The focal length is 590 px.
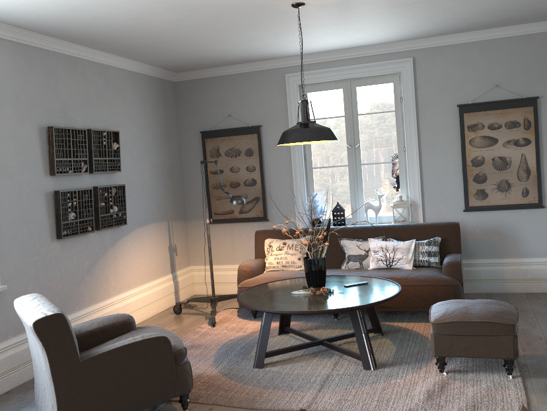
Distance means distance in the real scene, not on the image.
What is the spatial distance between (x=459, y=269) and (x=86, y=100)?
3761 millimetres

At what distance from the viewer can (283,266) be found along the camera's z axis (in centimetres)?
606

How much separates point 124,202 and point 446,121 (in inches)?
137

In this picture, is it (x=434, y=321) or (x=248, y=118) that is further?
(x=248, y=118)

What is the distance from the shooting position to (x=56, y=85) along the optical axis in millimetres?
5094

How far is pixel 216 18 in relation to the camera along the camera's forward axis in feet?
15.7

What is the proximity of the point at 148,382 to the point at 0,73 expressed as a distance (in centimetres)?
267

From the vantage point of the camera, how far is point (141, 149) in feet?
21.0

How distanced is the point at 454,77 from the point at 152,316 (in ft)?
13.5

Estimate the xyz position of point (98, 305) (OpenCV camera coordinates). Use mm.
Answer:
(-1641, 933, 5481)

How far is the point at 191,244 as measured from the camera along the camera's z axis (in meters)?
7.33

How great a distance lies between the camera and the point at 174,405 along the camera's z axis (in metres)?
3.82

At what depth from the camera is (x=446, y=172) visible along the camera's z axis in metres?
6.31

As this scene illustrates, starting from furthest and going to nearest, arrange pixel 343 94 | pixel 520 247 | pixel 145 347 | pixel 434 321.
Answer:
pixel 343 94 → pixel 520 247 → pixel 434 321 → pixel 145 347

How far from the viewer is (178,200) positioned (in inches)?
282

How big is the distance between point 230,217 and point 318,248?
2635 mm

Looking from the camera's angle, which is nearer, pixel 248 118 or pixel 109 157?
pixel 109 157

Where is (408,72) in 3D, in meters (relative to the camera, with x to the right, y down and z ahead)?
(1.46, -1.44, 6.33)

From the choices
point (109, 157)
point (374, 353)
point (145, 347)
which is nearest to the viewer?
point (145, 347)

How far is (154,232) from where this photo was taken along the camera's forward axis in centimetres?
657

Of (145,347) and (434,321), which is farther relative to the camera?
(434,321)

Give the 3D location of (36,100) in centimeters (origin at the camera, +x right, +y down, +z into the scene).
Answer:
(-197, -87, 484)

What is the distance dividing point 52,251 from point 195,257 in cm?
256
